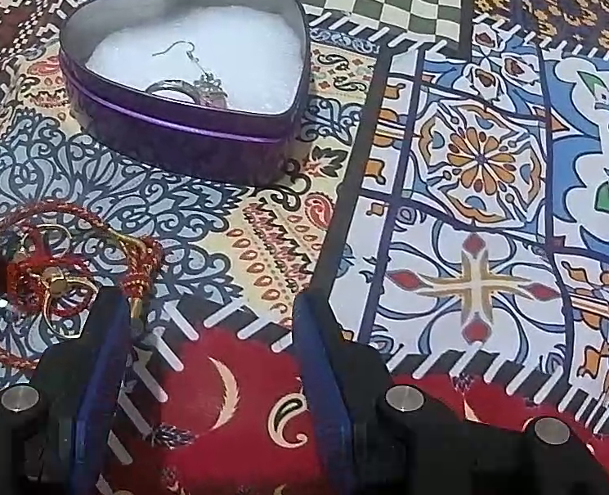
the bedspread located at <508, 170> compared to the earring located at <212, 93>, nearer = earring
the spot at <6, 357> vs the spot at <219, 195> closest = spot at <6, 357>
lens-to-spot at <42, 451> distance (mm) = 68
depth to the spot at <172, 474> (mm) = 110
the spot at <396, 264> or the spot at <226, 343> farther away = spot at <396, 264>
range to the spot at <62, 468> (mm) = 66
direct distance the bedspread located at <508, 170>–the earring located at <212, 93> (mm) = 124
